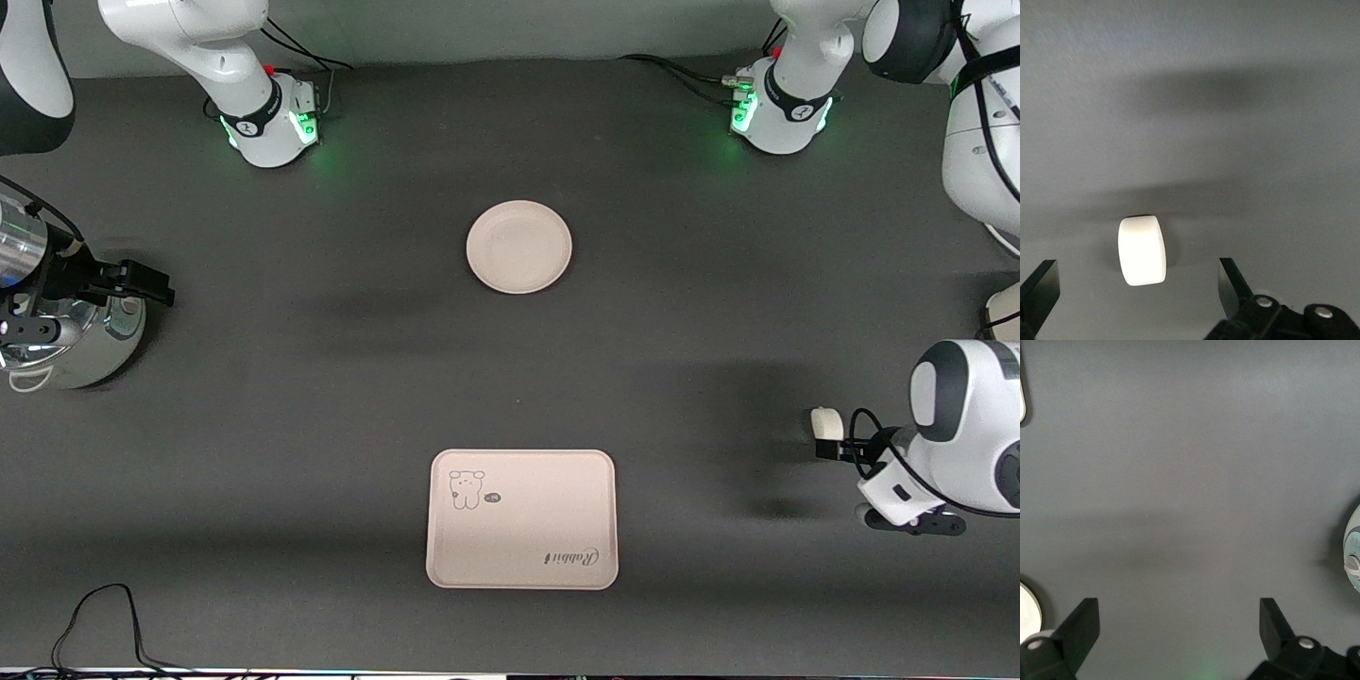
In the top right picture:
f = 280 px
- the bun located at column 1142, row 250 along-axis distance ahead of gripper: 57 mm
